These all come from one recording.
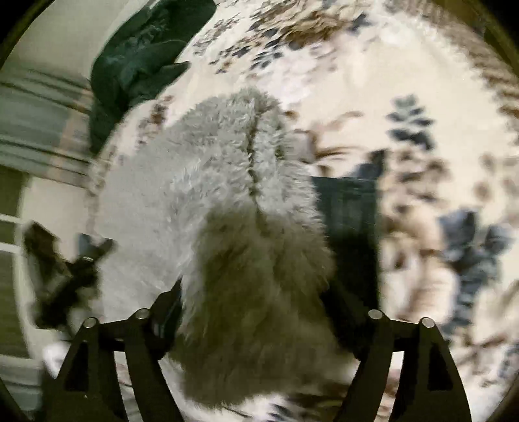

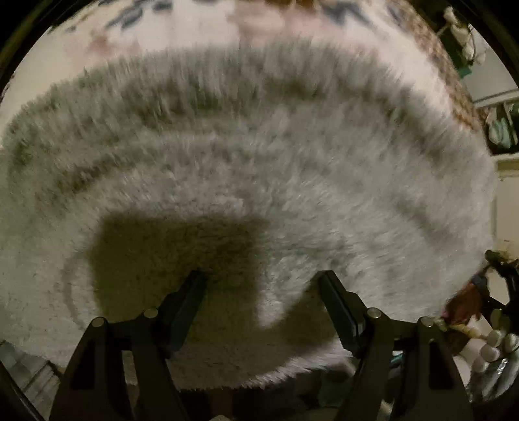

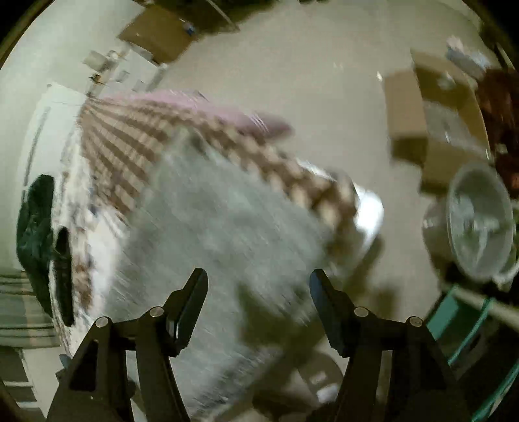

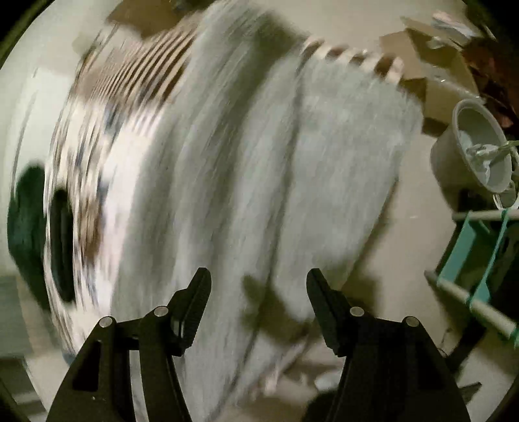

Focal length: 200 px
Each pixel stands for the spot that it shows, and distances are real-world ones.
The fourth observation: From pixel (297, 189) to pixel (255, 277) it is 78 mm.
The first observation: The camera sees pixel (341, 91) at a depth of 155 mm.
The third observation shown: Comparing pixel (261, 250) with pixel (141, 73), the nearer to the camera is pixel (261, 250).
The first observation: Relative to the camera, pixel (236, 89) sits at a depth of 251 mm.
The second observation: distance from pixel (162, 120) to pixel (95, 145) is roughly 79 mm
